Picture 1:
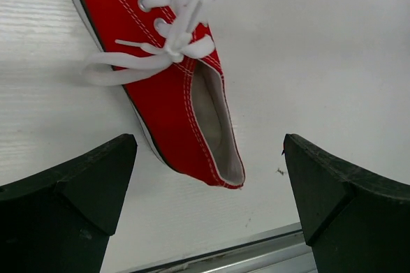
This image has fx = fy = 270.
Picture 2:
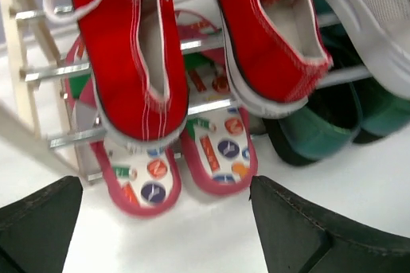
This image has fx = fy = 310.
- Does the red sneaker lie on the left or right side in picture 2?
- right
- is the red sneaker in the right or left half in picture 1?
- left
